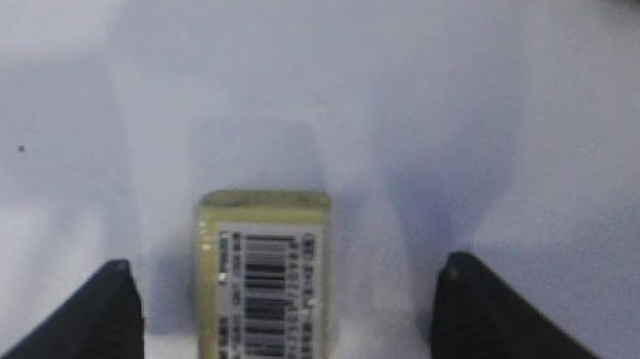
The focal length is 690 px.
What's the distance to the eraser from the camera position? Answer: 113 millimeters
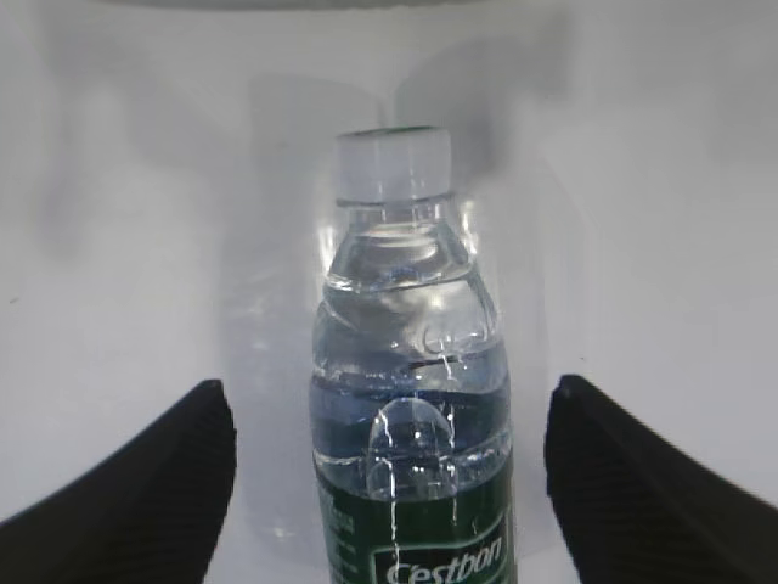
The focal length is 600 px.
What's the distance to the bottle located at (x=413, y=402) from the camera position? Answer: 155 millimeters
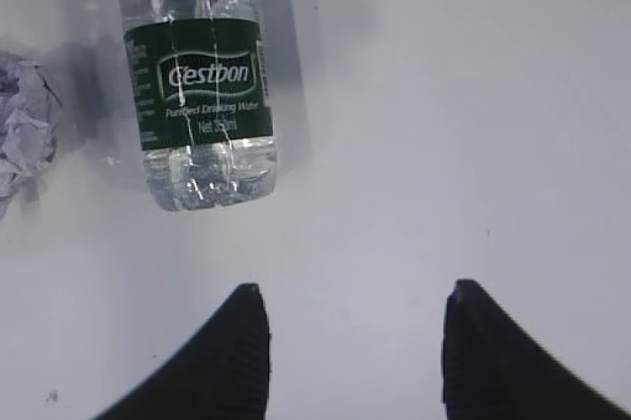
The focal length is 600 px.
What's the distance to the waste paper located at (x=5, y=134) from the camera position? Answer: 265 millimeters
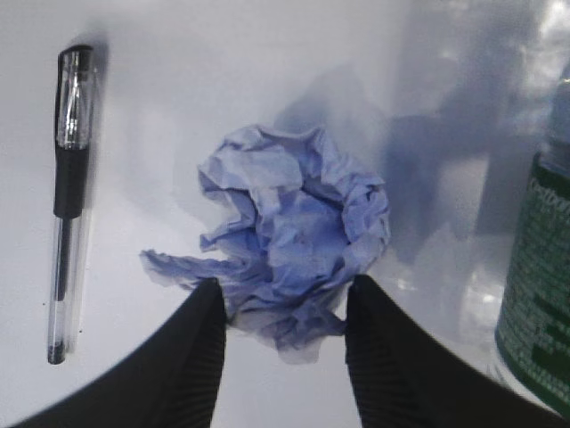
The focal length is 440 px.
What's the distance to the waste paper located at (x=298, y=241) from the camera position? Answer: 118 millimeters
